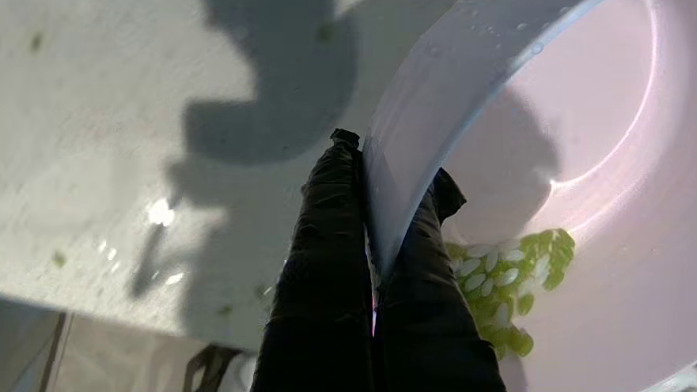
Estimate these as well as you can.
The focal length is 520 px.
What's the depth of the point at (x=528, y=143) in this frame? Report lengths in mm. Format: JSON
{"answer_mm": 159}
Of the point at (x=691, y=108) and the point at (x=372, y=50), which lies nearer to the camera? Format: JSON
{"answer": "point at (x=691, y=108)"}
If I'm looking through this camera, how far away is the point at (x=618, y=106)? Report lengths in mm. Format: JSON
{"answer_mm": 159}
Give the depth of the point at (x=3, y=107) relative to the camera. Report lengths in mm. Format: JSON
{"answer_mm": 248}
